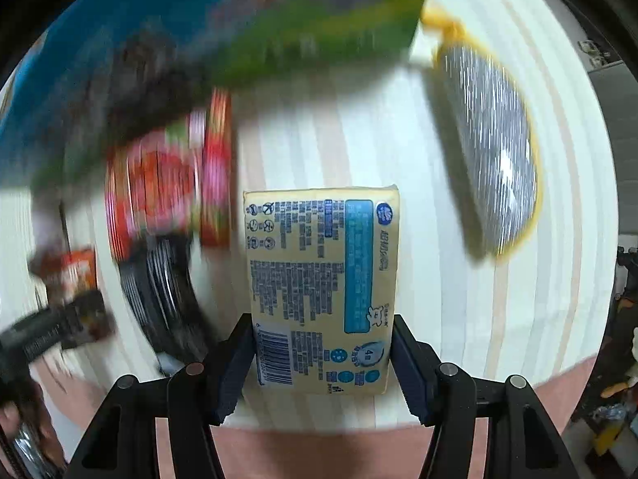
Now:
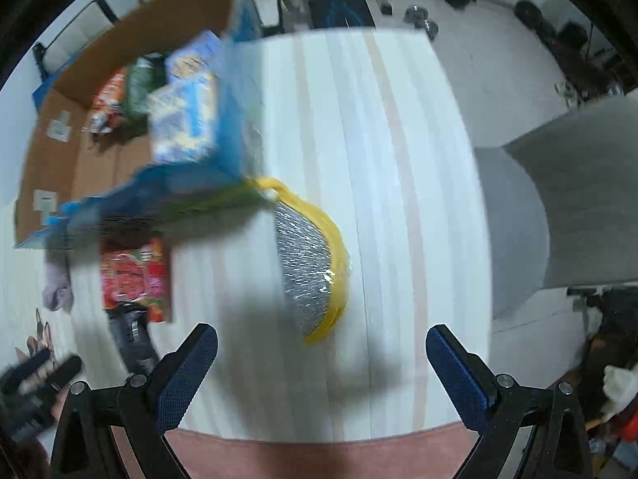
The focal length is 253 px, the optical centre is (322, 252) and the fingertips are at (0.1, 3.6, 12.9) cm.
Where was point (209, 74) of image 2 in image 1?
out of view
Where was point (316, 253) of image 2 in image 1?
[517, 128]
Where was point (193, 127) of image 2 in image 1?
out of view
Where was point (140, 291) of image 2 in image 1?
[179, 201]
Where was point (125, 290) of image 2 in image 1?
[151, 208]
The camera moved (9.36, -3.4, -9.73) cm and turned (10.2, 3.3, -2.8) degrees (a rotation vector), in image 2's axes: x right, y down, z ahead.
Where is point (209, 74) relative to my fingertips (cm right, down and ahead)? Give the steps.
Match in image 1: out of view, so can't triangulate
Depth by eye ≈ 14.5 cm
Right of the camera ≈ -8.7 cm
Down from the camera ≈ -13.8 cm
Offset = (right, down, depth) − fingertips = (-8.7, -13.8, 14.5) − (0.1, 3.6, 12.9) = (-8.8, -17.4, 1.6) cm
Would closing now pinch that exact spot? no
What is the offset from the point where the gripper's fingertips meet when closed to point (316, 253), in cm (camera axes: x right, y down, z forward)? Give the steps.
Match in image 1: (517, 128)
Lens distortion: too large to triangulate
Depth by eye ≈ 18.2 cm
Right of the camera = (x − centre x) × depth / focal length = (316 − 322) × 18.2 / 253 = -0.4 cm
Down from the camera = (y − centre y) × depth / focal length = (253 − 252) × 18.2 / 253 = 0.1 cm
Offset = (right, down, depth) − fingertips = (-0.4, 0.1, 18.2) − (0.1, 3.6, 12.9) = (-0.5, -3.5, 5.3) cm
Would closing now pinch that exact spot? no
